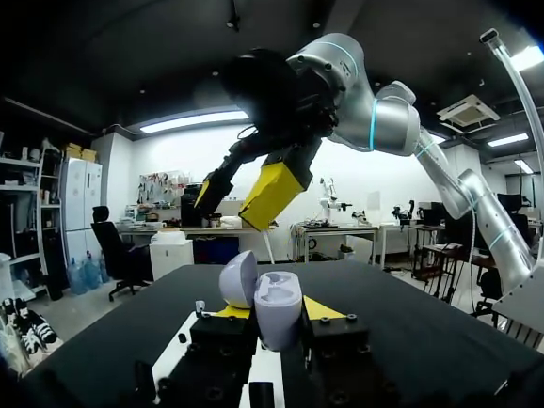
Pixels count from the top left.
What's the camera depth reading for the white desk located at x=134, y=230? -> 2358 millimeters
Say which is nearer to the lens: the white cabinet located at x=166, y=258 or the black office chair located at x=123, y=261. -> the black office chair
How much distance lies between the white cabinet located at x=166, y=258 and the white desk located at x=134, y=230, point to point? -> 1047 millimeters
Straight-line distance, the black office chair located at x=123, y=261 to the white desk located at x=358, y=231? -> 2698 millimeters
